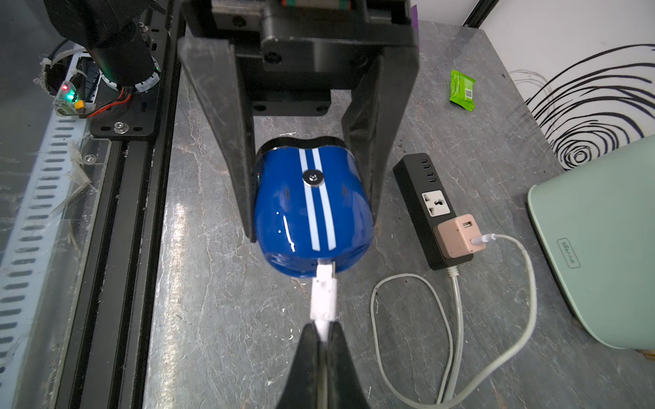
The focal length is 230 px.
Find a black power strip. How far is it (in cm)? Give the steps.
Location: (428, 205)
Endpoints: (411, 219), (450, 202)
Apparent size = sqrt((450 - 411)^2 + (219 - 202)^2) = 43 px
Actual size ≈ 5.9 cm
Depth = focal length * actual size / apparent size = 230 * 5.9 / 43 = 31.6 cm
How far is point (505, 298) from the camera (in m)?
0.324
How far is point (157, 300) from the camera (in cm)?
24.1
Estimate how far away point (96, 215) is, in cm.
25.7
